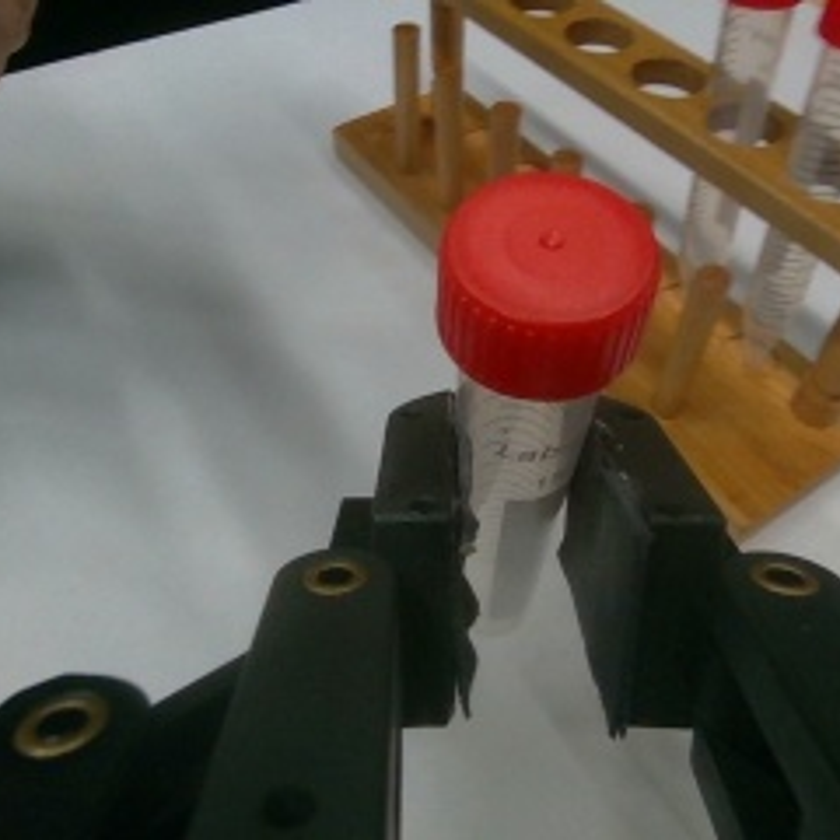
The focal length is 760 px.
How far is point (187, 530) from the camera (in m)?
0.232
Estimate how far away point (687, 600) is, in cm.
7.5
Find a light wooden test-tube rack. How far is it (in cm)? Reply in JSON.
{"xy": [771, 428], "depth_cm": 23.8}
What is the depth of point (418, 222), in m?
0.305
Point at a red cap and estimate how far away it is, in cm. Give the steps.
Location: (547, 239)
Edges: (547, 176), (547, 397)
Size in pixels = 397 - 176 = 221 px
True size: about 2.0 cm
Distance = focal length * true size / size in pixels = 760 * 2.0 / 221 = 6.9 cm
